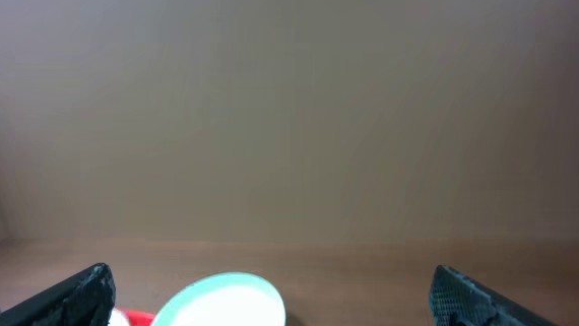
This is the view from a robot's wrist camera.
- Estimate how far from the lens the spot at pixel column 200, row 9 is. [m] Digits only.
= 0.573
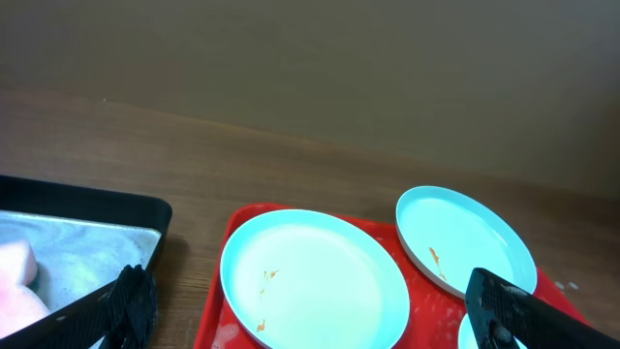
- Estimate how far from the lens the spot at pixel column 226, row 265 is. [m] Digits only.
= 0.285
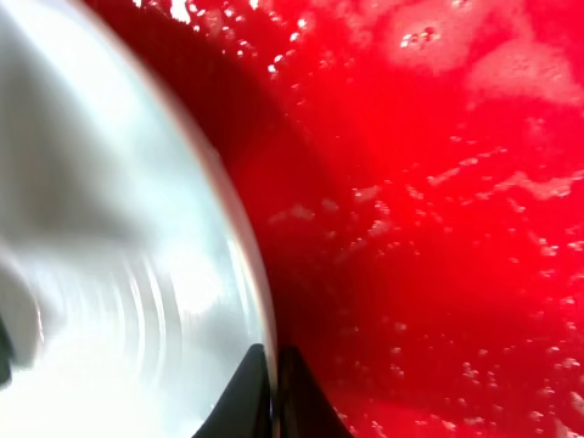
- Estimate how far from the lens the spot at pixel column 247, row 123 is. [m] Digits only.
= 0.084
